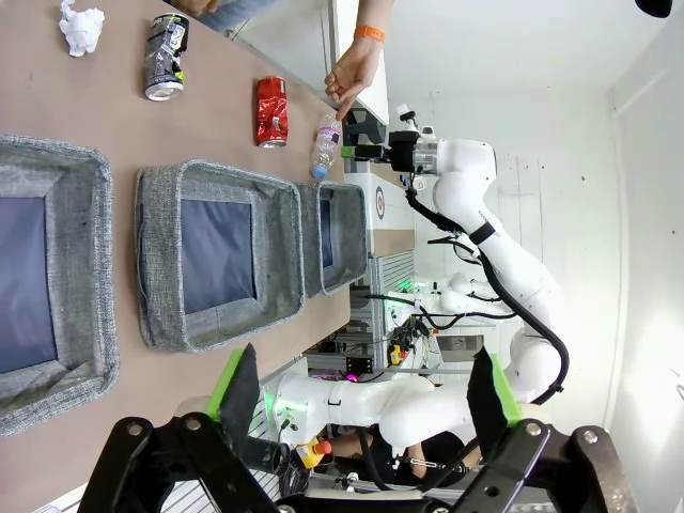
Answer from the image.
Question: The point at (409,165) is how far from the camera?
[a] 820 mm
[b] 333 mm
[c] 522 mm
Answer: a

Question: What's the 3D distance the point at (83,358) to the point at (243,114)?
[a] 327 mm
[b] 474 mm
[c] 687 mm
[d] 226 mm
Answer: b

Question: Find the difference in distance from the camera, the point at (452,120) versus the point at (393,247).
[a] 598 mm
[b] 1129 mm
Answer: b

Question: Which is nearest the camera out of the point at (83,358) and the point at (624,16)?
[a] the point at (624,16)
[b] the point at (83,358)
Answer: b

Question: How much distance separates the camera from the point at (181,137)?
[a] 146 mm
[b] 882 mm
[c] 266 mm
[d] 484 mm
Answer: d

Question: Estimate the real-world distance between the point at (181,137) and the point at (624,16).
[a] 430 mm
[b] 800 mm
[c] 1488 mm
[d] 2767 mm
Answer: d

